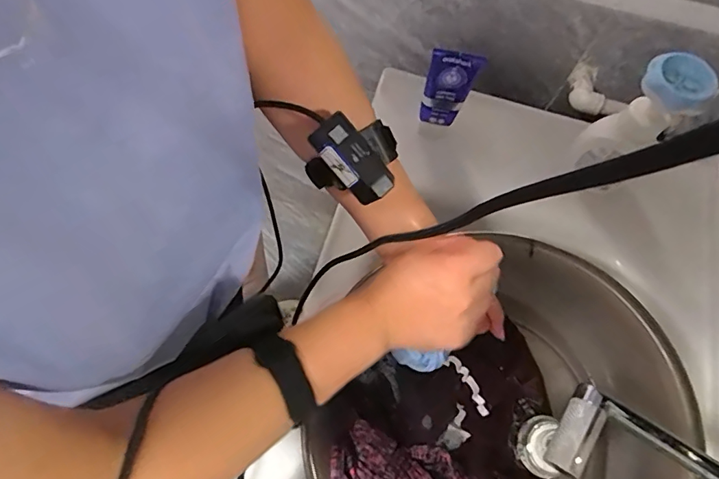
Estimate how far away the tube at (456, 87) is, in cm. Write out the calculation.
Edges: (460, 51), (443, 126)
Physical size ≈ 9.3 cm
Size in the image = √((460 - 443)² + (126 - 51)²) = 77 px
Focal length ≈ 480 px
Distance = focal length × physical size / size in the image = 480 × 9.3 / 77 = 58.0 cm
